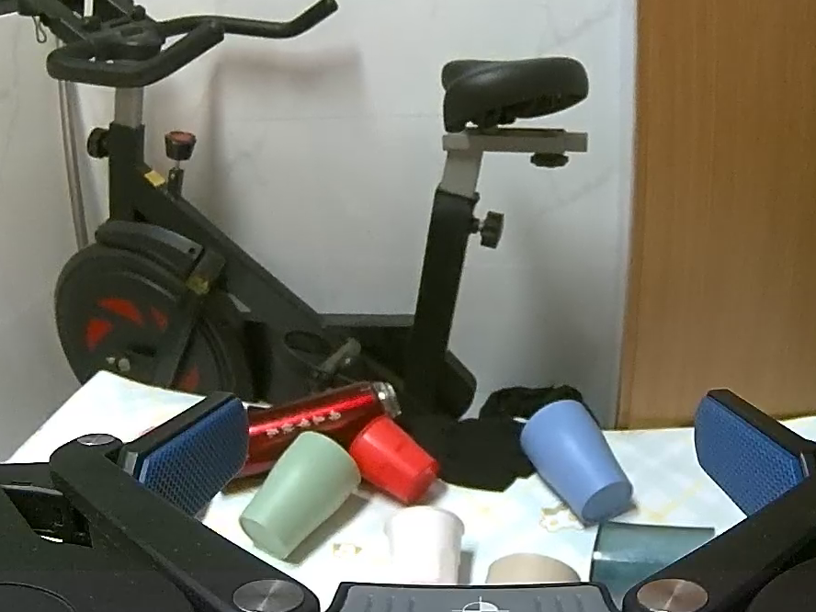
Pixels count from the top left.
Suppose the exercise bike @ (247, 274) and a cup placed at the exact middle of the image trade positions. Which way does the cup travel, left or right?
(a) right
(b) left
b
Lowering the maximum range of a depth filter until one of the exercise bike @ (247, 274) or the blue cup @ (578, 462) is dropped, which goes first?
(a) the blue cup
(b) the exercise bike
b
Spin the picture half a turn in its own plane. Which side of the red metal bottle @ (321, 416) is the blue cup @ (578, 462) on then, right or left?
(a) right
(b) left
b
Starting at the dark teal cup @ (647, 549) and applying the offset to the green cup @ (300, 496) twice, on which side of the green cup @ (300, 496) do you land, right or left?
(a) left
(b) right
a
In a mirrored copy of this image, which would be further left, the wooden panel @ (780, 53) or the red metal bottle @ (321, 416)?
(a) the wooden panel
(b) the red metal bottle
a
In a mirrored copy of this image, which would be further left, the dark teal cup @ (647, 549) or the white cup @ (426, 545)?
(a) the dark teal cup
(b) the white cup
a
